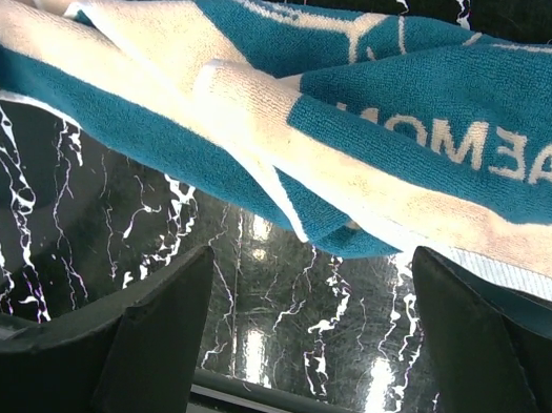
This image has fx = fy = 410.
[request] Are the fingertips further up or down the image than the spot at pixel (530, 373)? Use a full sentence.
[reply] The fingertips are further up in the image.
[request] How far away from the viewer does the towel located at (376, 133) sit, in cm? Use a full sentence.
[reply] Along the camera's viewing axis, the towel is 20.4 cm out.
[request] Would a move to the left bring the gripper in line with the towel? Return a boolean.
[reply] False
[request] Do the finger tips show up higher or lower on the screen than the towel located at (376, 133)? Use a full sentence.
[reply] The finger tips are lower in the camera image.
